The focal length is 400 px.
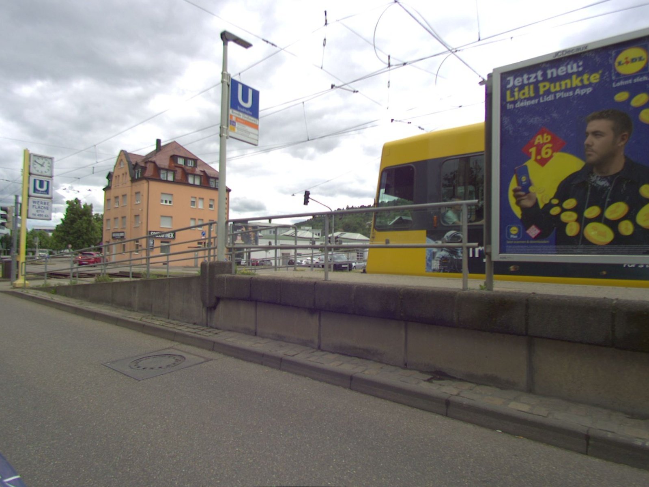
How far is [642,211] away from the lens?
3.38m

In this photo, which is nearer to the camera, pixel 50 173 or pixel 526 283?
pixel 526 283

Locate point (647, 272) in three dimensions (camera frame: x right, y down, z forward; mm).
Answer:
(3920, 339, 5191)

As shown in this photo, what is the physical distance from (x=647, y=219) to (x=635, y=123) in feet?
2.49

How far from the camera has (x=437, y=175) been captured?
6.92m

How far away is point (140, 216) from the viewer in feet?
179

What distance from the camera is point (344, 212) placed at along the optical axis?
519cm

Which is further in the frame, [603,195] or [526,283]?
[526,283]

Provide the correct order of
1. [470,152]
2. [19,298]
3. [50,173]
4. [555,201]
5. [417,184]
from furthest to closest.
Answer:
[50,173] > [19,298] > [417,184] > [470,152] > [555,201]

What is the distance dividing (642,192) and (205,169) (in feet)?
211

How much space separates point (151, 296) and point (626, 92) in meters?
7.58

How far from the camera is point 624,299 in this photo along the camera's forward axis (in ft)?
10.6

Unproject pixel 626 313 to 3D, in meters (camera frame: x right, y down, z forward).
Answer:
(2.29, 0.52, 3.24)

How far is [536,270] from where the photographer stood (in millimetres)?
5981

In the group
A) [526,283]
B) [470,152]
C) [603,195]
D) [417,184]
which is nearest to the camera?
[603,195]

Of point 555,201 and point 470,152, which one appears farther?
point 470,152

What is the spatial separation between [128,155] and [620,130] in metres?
65.4

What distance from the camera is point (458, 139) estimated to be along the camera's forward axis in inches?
266

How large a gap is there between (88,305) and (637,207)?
9.29 m

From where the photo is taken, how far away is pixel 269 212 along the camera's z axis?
5958 mm

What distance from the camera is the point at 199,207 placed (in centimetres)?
6063

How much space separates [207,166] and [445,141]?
61.4 metres

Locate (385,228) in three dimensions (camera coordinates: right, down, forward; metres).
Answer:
(1.11, -0.27, 7.57)
